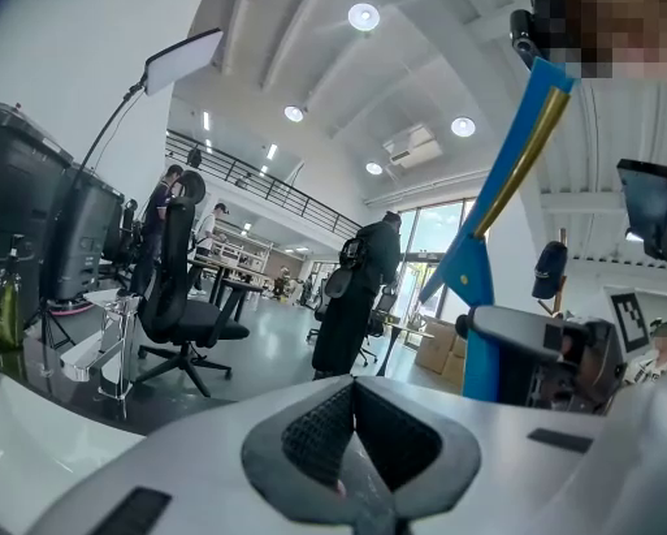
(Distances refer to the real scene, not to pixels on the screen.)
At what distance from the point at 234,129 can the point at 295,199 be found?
3.068 metres

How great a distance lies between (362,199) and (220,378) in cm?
697.8

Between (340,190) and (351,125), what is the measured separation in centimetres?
218.0

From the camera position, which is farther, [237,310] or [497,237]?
[497,237]

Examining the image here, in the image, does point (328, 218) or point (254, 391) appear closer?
point (254, 391)

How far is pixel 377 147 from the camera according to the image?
5448mm

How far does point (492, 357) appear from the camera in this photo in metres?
0.117

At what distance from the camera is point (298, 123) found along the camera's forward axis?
5.423 m

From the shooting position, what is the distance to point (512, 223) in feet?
10.409

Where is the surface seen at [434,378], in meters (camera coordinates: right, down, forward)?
(1.638, 1.818, 2.680)

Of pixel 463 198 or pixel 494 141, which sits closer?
pixel 494 141

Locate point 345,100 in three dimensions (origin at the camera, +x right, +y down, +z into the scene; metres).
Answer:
(0.219, -4.465, 4.392)

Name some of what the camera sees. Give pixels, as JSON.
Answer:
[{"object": "squeegee", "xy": [499, 180]}]

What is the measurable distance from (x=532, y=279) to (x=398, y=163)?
4459mm

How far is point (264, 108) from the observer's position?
194.75 inches

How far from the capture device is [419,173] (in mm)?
5233

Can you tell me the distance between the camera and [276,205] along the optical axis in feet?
18.052

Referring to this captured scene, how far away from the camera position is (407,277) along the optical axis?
18.140 feet
